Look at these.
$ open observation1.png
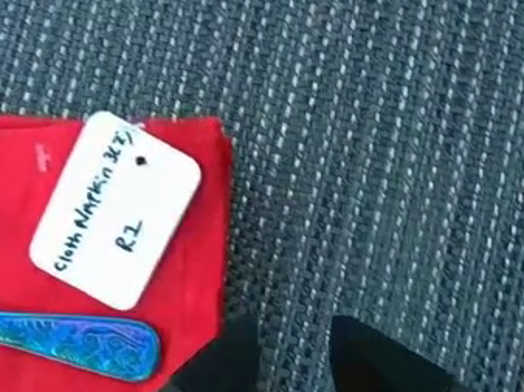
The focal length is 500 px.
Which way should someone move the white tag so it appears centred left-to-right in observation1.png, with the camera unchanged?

right

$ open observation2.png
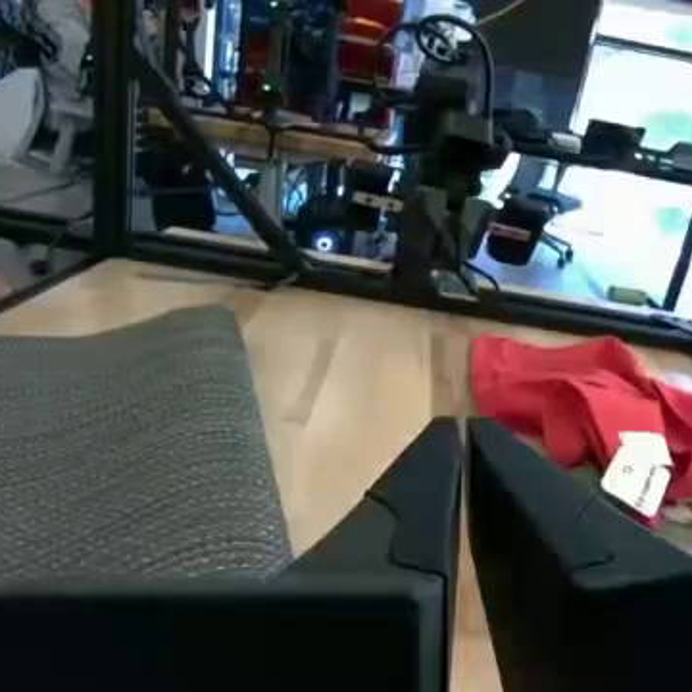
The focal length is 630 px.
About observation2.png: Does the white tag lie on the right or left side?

right

